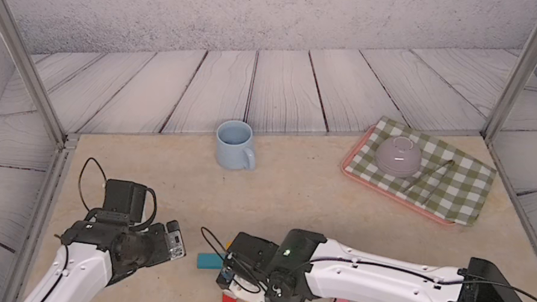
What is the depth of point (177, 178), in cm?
115.3
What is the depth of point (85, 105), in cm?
120.3
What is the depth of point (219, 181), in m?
1.143
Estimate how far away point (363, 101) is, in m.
1.194
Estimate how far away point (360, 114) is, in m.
1.229
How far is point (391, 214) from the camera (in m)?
1.074
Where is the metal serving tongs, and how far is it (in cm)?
(447, 164), 115.8 cm
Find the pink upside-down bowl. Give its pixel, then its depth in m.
(397, 157), 1.125 m
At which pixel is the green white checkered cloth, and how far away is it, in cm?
(450, 185), 111.4 cm
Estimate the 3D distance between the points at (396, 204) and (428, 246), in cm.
12.4
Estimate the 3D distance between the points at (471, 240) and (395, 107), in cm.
39.2
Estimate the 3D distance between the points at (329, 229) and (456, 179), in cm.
36.5
